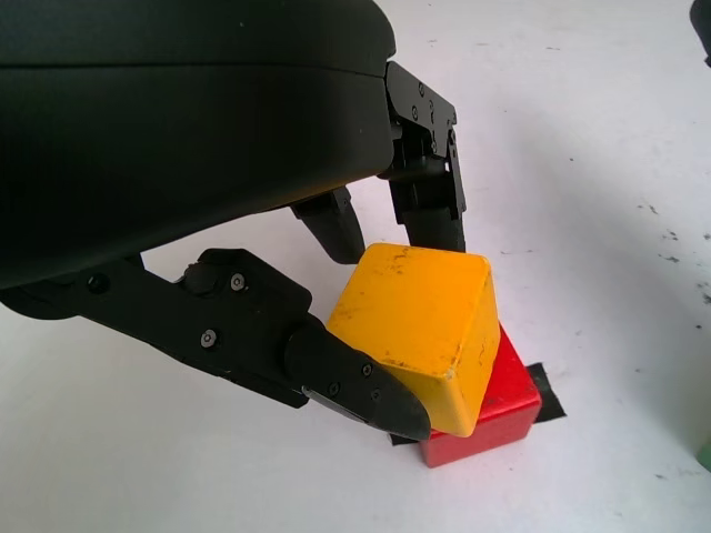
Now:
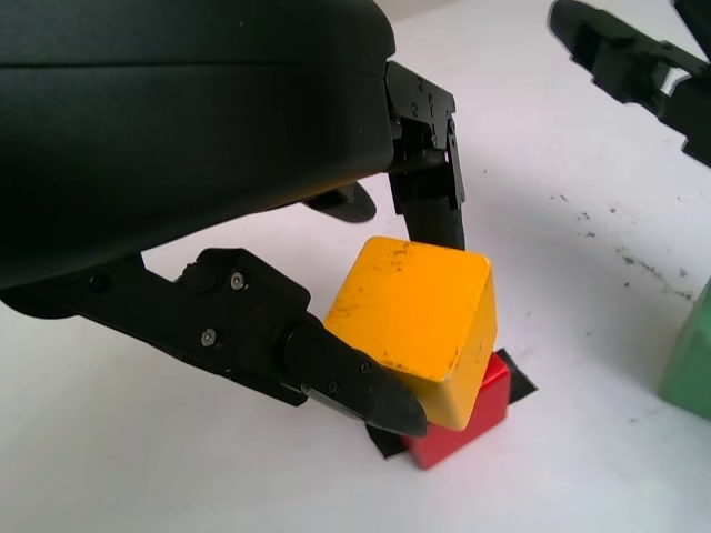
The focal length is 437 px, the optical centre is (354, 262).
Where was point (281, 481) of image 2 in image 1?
[289, 438]
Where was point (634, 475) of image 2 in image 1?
[645, 531]
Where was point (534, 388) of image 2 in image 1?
[563, 413]
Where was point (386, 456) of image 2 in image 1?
[394, 441]
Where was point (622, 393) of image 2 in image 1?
[657, 443]
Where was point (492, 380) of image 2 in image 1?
[519, 406]
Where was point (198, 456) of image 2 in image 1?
[217, 394]
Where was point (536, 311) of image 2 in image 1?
[586, 331]
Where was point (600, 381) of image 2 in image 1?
[636, 423]
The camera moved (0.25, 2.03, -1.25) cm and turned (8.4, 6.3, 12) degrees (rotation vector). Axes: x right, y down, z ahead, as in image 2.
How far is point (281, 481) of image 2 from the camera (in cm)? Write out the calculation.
Same point in image 1: (289, 438)
Lens distortion: small
With the camera's turn undone = (289, 438) rotated by (-8.4, -6.3, -12) degrees = (281, 538)
Shift in y = 538 - 481 = 57 px
Pixels from centre = 538 - 262 = 276 px
Depth = (focal length · move down - pixels from centre · move ahead) / shift = (437 · 2.03 - 276 · (-1.25)) / 57 = (887.11 - (-345)) / 57 = 1232.11 / 57 = 21.6 cm
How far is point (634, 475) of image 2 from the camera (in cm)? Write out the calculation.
Same point in image 1: (645, 531)
Lens distortion: small
With the camera's turn undone = (645, 531) rotated by (-8.4, -6.3, -12) degrees = (659, 537)
Shift in y = 537 - 475 = 62 px
Pixels from centre = 537 - 262 = 275 px
Depth = (focal length · move down - pixels from centre · move ahead) / shift = (437 · 2.03 - 275 · (-1.25)) / 62 = (887.11 - (-343.75)) / 62 = 1230.86 / 62 = 19.9 cm
